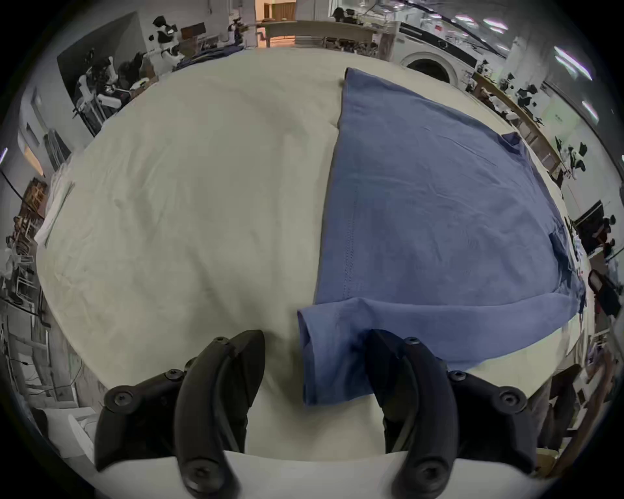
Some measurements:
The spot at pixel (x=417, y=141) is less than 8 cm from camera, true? no
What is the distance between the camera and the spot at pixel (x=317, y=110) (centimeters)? 18.4 cm
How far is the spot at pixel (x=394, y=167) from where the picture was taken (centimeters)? 16.7 cm
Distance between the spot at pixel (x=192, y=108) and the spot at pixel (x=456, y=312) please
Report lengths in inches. 17.1 in
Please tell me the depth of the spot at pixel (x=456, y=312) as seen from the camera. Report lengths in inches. 5.8 in
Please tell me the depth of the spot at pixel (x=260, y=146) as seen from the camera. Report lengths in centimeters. 16.1 cm
